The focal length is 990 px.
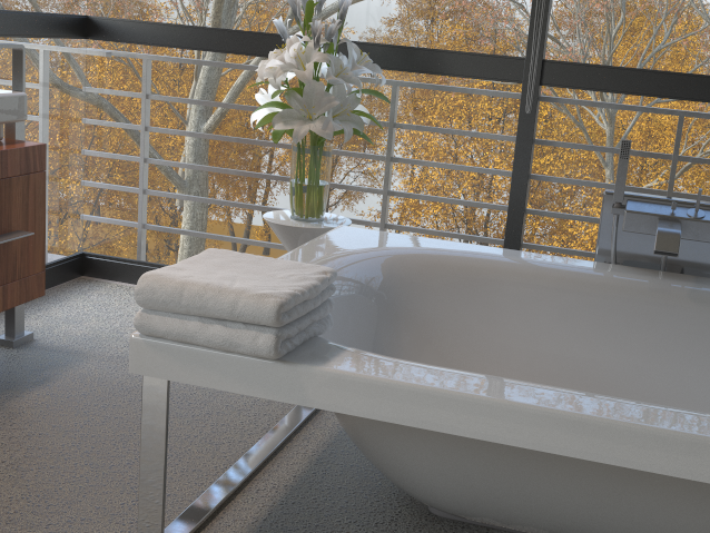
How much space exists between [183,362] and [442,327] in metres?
1.10

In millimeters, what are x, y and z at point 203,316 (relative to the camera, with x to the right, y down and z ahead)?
(-296, 98, 1946)

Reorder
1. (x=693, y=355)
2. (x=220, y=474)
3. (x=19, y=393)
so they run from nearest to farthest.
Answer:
(x=220, y=474), (x=693, y=355), (x=19, y=393)

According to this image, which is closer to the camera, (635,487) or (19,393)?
(635,487)

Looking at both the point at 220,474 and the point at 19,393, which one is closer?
the point at 220,474

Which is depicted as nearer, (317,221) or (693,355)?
(693,355)

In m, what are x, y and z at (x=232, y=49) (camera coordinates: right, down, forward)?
(-0.48, -0.84, 3.85)

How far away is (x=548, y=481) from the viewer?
6.79 ft

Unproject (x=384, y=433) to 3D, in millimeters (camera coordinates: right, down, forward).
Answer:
(66, 367, 2175)

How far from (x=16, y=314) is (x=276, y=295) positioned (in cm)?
177

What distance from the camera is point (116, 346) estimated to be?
3.42m

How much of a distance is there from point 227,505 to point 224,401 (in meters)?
0.66

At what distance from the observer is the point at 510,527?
2289mm

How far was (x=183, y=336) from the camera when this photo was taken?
76.3 inches

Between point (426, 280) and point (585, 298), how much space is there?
47cm

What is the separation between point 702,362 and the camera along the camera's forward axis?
2.72m

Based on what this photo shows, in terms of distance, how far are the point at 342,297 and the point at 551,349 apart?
2.11ft

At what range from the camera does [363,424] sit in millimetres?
2210

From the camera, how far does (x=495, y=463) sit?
6.84 ft

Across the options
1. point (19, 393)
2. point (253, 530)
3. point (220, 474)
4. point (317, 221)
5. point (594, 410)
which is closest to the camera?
point (594, 410)

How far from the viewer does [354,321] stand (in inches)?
107

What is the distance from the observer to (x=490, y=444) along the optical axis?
2058 millimetres

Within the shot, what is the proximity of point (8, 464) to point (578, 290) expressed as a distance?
161 cm
